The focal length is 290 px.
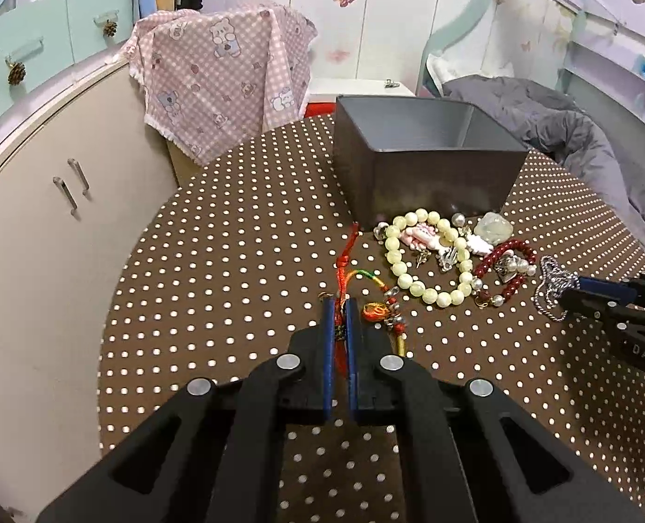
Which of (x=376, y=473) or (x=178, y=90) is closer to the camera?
(x=376, y=473)

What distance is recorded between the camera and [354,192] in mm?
200

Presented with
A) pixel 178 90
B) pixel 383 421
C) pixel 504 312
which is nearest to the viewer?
pixel 383 421

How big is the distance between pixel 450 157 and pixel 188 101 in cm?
90.8

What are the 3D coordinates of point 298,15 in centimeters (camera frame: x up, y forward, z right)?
(103.1, 88.0, -12.4)

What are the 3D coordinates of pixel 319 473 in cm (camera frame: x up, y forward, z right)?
(-9.9, 10.7, -0.3)

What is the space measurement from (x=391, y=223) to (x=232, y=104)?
0.810m

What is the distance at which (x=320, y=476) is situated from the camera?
10.6 cm

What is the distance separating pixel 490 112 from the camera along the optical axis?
3.227 ft

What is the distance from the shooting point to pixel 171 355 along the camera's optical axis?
14.0 cm

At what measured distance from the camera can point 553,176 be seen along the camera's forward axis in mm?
276

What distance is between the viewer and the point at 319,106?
3.919 ft

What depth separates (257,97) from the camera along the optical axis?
762 mm

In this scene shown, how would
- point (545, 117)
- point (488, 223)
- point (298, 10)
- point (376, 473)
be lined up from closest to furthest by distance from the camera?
point (376, 473) → point (488, 223) → point (545, 117) → point (298, 10)

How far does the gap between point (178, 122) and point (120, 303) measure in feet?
2.916

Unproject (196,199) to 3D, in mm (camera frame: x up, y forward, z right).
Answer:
(50, 221, -106)

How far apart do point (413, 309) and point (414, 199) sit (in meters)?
0.075

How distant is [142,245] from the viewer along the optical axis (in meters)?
0.188

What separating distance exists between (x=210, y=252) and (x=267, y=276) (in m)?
0.046

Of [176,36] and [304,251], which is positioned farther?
[176,36]

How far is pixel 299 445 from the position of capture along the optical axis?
0.380 feet

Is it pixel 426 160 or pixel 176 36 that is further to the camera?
pixel 176 36

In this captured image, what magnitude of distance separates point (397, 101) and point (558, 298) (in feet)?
0.698
